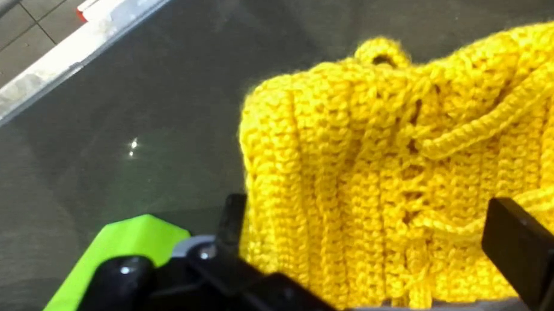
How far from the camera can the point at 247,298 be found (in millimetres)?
90

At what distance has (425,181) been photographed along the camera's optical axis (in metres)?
0.229

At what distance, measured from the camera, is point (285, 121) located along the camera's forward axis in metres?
0.202

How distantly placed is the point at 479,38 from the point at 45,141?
0.761 feet

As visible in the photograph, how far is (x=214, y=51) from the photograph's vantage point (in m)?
0.221

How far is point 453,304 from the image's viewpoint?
273 mm

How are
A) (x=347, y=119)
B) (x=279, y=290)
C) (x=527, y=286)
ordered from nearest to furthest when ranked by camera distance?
(x=279, y=290) < (x=527, y=286) < (x=347, y=119)

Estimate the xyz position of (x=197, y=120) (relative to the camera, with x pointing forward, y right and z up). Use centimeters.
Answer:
(23.3, -4.2, 1.8)

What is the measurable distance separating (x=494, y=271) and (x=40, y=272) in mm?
264

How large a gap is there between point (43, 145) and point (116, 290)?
16.5 cm

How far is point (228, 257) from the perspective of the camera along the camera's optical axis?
11.3 centimetres

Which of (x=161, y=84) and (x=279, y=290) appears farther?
(x=161, y=84)

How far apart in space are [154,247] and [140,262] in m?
0.119

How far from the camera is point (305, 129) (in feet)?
0.669

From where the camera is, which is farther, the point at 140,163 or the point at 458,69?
the point at 140,163

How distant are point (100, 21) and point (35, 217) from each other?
11.4 centimetres

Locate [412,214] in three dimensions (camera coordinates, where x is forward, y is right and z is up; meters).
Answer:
(0.240, 0.074, -0.032)

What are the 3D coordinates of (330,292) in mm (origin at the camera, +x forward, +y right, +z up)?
(239, 30, -75)

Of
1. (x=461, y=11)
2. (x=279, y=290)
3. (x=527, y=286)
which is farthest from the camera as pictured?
(x=461, y=11)

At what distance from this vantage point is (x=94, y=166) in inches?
9.43

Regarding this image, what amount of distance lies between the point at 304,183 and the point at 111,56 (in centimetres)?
11.3

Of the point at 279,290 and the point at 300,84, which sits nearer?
the point at 279,290

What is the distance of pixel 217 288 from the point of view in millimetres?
100
